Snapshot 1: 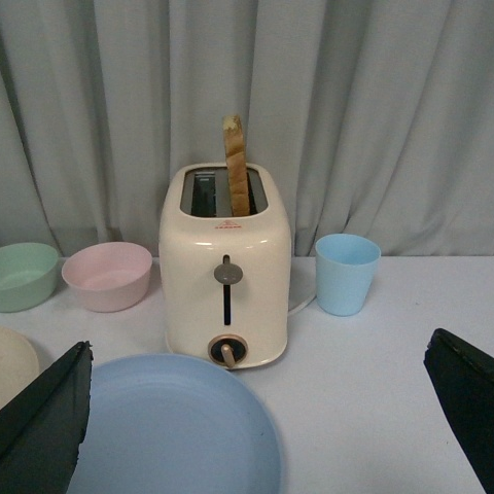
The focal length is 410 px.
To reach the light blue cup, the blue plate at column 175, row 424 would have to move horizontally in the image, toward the right.
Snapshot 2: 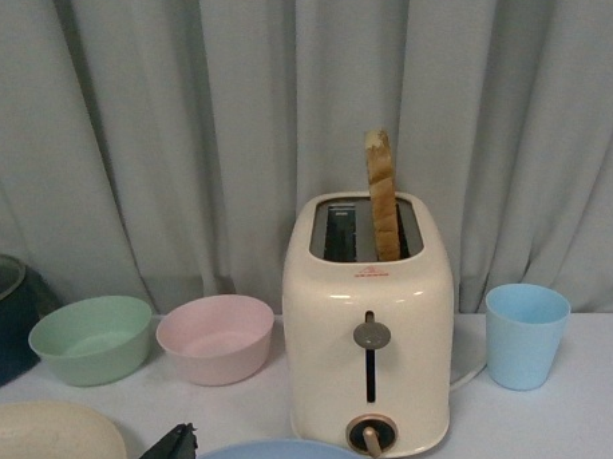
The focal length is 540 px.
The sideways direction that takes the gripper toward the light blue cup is right.
